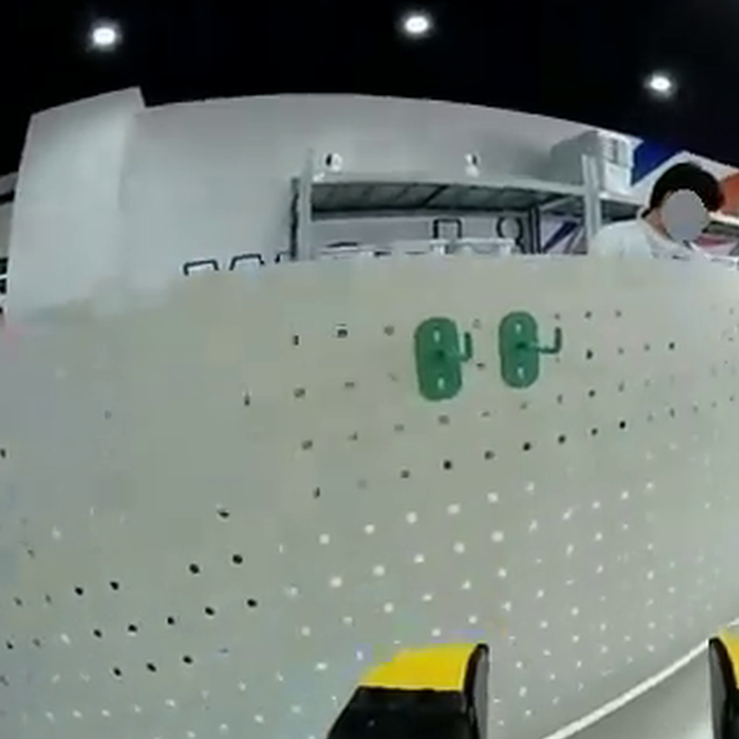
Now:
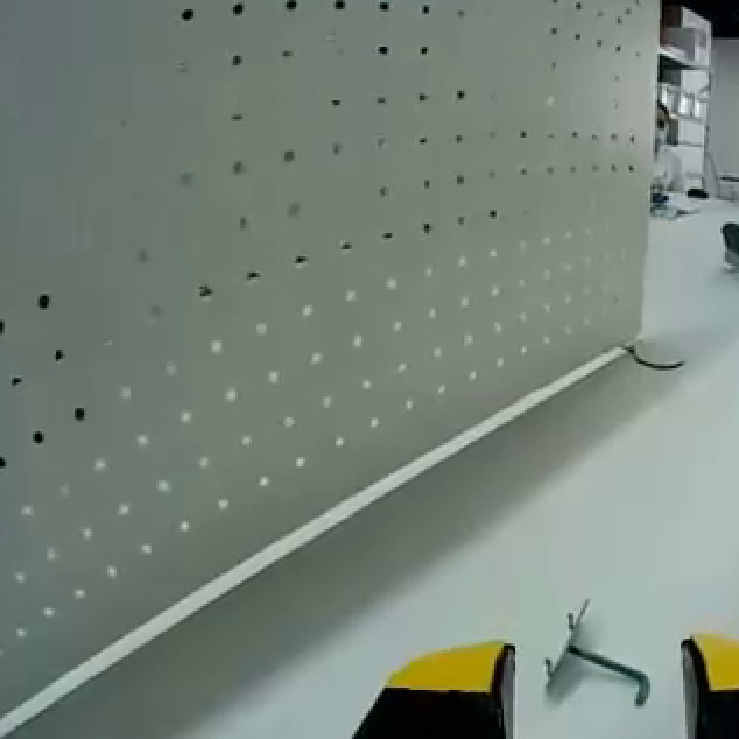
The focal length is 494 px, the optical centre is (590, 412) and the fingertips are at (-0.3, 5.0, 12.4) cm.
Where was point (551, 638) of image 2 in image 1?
out of view
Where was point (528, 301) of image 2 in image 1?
[632, 599]
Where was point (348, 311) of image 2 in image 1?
[470, 630]
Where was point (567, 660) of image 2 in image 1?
out of view
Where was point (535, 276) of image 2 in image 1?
[639, 578]
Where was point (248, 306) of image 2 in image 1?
[387, 628]
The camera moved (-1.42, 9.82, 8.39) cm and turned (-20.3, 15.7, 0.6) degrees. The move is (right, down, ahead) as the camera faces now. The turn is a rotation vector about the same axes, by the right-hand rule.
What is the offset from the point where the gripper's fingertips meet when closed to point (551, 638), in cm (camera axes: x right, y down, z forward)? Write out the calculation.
Match in image 1: out of view, so can't triangulate
Estimated depth: about 20.9 cm
Right of the camera: about -1.8 cm
Down from the camera: about 10.3 cm
From the fingertips = (right, down, depth) - fingertips = (-1.8, 10.3, 20.9) - (-0.3, 5.0, 12.4) = (-1.5, 5.3, 8.5) cm
Between the fingers? no
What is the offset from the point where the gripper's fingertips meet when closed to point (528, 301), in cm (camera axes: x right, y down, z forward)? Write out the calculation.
Match in image 1: (632, 599)
Lens distortion: too large to triangulate
Estimated depth: about 34.3 cm
Right of the camera = (x - centre x) * depth / focal length = (528 - 590) * 34.3 / 494 = -4.3 cm
Down from the camera = (y - centre y) * depth / focal length = (301 - 412) * 34.3 / 494 = -7.7 cm
From the fingertips = (right, down, depth) - fingertips = (-4.3, -7.7, 34.3) - (-0.3, 5.0, 12.4) = (-4.0, -12.7, 21.9) cm
Between the fingers? no
